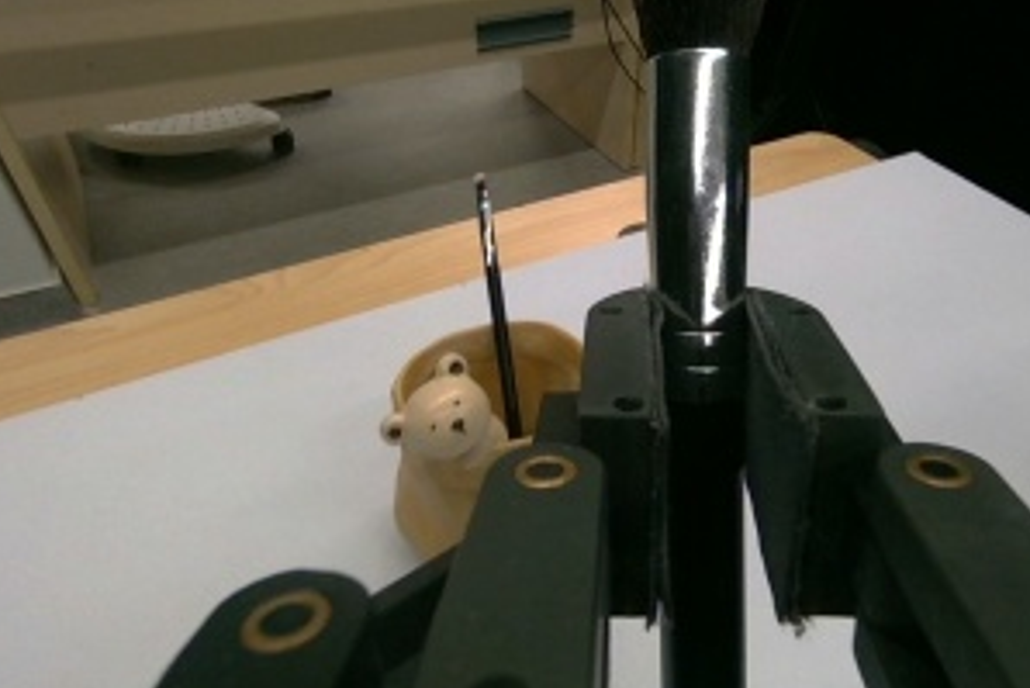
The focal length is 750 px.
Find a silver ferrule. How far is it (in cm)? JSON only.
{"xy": [696, 77], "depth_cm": 8.8}
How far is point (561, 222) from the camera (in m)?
0.546
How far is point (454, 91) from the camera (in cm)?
216.4
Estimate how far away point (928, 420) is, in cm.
38.0
